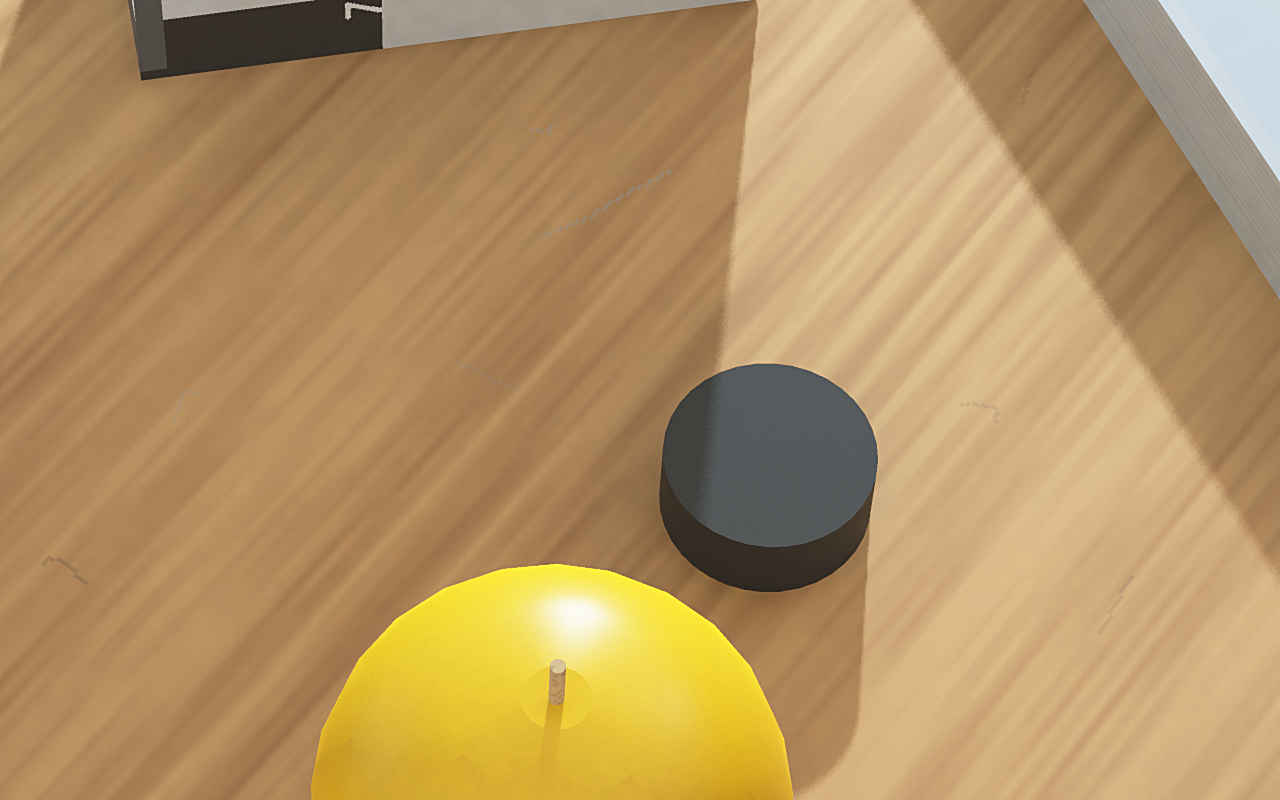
### Tell me how far into the scene the cap at <767, 477> sits, measured from the camera. Use centimeters. Answer in JSON.
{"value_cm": 79.1}

### Which is nearer in depth, the spot at pixel <1096, 294> or the spot at pixel <412, 649>? Answer in JSON.
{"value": "spot at pixel <412, 649>"}

### How far is the spot at pixel <159, 517> from where the picture was taken, in centimeters? Answer in JSON.
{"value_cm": 80.1}

### So is the spot at pixel <432, 326> further from the camera than 200 centimetres, would you say? Answer in JSON.
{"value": false}

### Estimate the camera's range to the spot at pixel <54, 37>. Use centimeters. Answer in JSON.
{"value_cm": 85.6}

